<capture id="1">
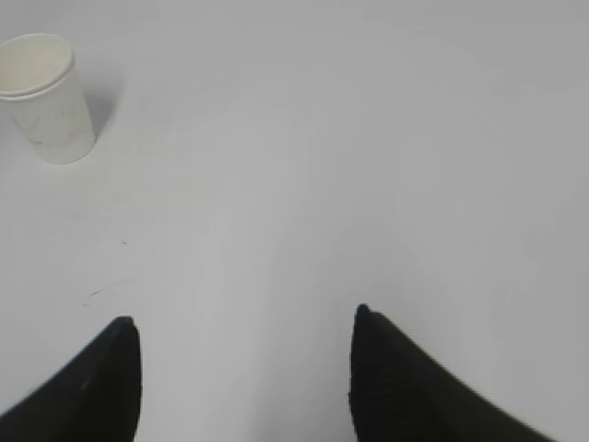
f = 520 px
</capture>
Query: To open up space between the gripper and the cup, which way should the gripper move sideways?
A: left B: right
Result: B
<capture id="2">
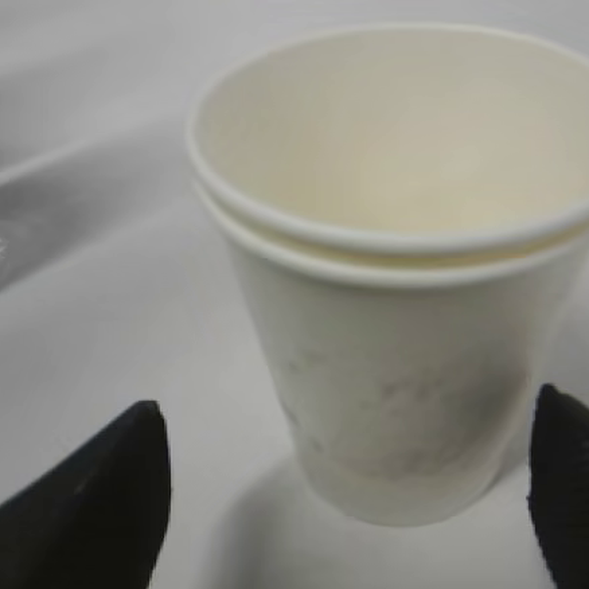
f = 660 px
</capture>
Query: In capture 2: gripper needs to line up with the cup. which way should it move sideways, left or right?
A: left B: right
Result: B
